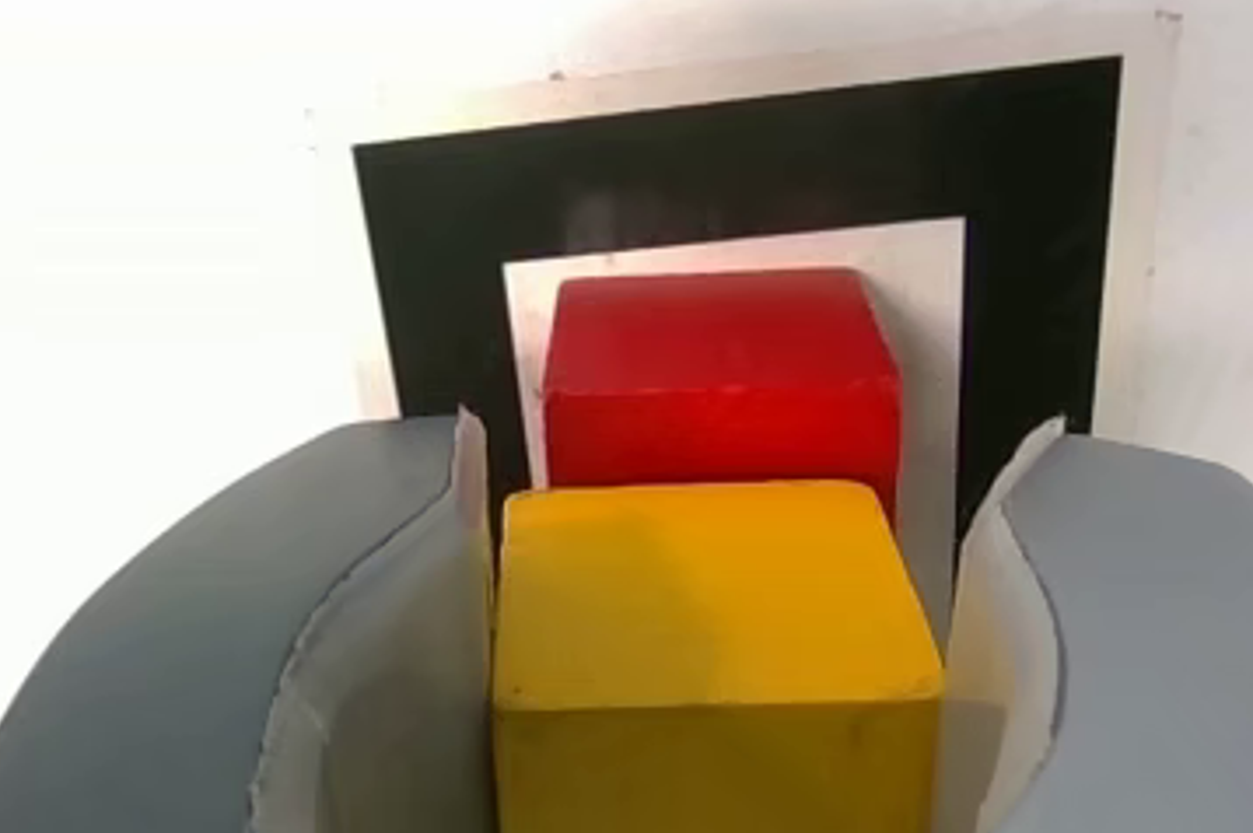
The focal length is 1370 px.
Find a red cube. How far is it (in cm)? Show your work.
Position in the image: (726, 393)
Opposite edges: (543, 360), (905, 401)
Size in the image = √((905 − 543)² + (401 − 360)²) = 364 px
Actual size ≈ 4.2 cm
Depth = focal length × actual size ÷ size in the image = 1370 × 4.2 ÷ 364 = 15.8 cm
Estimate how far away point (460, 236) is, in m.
0.187
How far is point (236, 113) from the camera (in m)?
0.182
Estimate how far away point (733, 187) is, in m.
0.180
